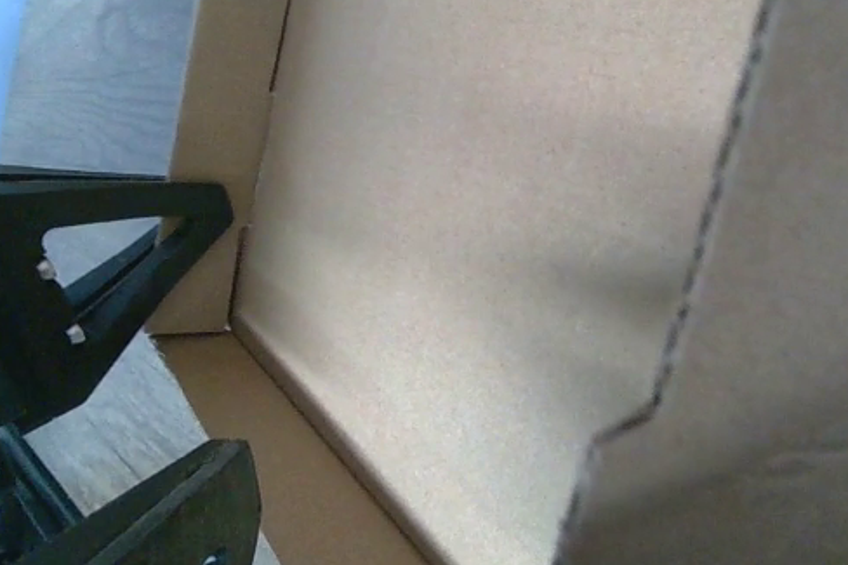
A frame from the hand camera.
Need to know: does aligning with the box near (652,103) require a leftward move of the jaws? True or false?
False
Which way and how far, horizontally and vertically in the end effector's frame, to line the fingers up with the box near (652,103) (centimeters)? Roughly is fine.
3 cm to the right, then 4 cm up
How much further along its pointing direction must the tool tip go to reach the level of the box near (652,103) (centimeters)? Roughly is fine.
~5 cm
